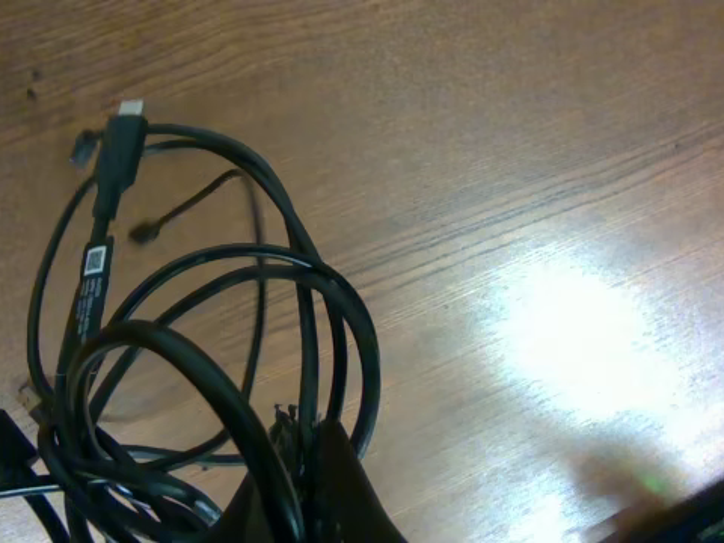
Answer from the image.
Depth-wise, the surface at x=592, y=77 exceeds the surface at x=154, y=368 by 6 centimetres.
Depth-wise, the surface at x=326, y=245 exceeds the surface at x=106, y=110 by 6 centimetres.
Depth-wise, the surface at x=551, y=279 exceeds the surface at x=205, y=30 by 11 centimetres.
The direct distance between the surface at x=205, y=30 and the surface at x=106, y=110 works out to 7 centimetres.
